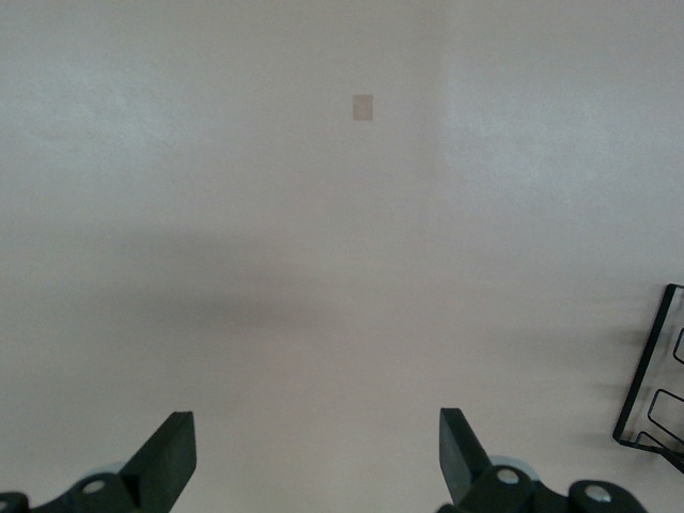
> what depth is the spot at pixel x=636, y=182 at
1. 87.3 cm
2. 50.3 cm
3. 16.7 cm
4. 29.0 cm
2. 50.3 cm
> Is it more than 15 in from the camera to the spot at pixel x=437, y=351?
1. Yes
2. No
1. Yes
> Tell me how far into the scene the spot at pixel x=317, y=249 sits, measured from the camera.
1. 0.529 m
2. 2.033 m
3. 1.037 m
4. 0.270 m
1. 0.529 m
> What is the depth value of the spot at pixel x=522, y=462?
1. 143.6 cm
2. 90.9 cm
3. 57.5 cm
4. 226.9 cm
3. 57.5 cm
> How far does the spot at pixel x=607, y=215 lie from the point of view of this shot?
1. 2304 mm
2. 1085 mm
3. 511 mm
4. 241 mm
3. 511 mm
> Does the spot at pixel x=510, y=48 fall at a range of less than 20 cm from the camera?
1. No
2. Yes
1. No
